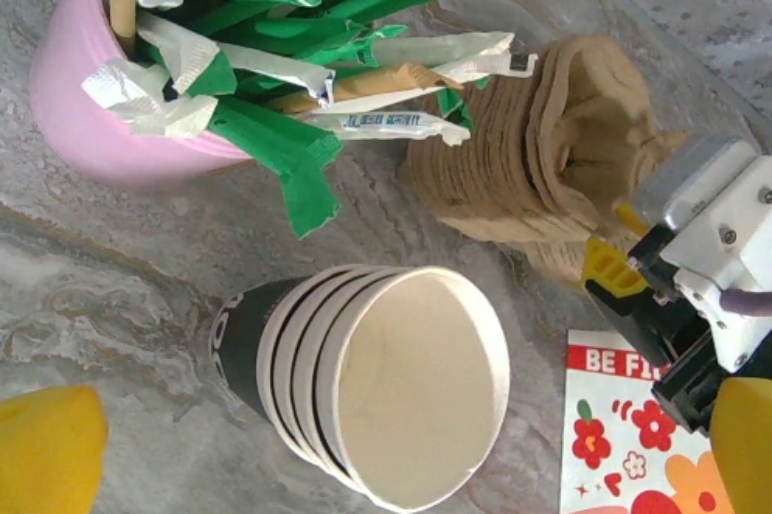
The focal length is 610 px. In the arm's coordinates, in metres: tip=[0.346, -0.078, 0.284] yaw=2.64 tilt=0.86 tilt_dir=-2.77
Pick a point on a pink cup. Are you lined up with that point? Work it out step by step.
Pink cup: at (83, 132)
Going straight down, the gripper lands at: (88, 330)
Gap right in the picture ≈ -0.020 m
Gap up in the picture ≈ 0.085 m
Picture right, in the arm's axes = (cos(yaw), sin(yaw)) = (cos(2.64), sin(2.64)) = (-0.877, 0.481)
Picture up, in the arm's axes = (-sin(yaw), cos(yaw)) = (-0.481, -0.877)
Move = gap right · picture right + gap up · picture up = -0.020 · (-0.877, 0.481) + 0.085 · (-0.481, -0.877) = (-0.023, -0.084) m
New position = tip + move = (0.346, -0.078) + (-0.023, -0.084) = (0.323, -0.162) m
Distance to move = √((-0.023)² + (-0.084)²) = 0.087 m
Lined up (within 0.02 m)? 0.087 ≥ 0.02, so no
